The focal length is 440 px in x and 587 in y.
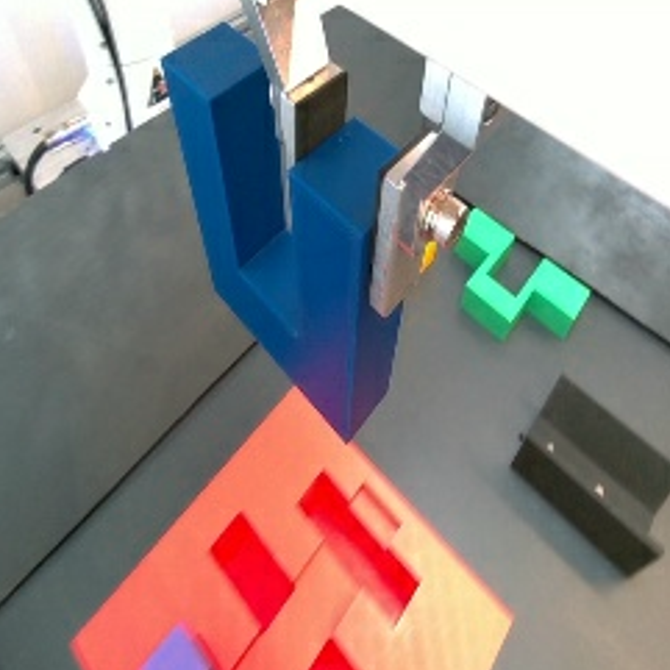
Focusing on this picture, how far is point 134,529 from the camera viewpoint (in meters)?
0.399

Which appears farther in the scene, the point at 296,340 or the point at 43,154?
the point at 43,154

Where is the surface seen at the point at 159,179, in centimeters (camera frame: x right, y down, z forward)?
(-17.7, -11.8, 43.3)

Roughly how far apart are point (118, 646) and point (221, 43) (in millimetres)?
309

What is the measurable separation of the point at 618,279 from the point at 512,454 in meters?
0.235

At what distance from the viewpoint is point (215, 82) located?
6.34 inches

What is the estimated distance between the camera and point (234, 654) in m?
0.307

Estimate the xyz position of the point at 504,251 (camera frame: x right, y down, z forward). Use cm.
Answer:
(21.2, -7.9, 55.0)

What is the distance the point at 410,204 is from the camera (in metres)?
0.115

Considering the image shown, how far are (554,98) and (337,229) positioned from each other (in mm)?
73

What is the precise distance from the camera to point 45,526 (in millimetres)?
375

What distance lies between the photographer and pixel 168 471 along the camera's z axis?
42.7cm

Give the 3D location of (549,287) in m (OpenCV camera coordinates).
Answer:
(0.252, -0.042, 0.518)

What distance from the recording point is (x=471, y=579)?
0.338m

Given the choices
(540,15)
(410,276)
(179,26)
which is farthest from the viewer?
(179,26)

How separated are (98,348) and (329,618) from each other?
0.276 metres

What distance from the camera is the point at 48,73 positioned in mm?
791

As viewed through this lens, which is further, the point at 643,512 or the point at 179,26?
the point at 179,26

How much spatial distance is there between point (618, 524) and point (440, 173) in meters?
0.368

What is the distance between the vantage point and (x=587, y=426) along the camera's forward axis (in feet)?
1.443

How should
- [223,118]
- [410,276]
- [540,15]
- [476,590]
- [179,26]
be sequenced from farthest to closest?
[179,26], [476,590], [223,118], [410,276], [540,15]

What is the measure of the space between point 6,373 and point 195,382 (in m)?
0.164

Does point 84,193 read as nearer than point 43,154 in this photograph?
Yes
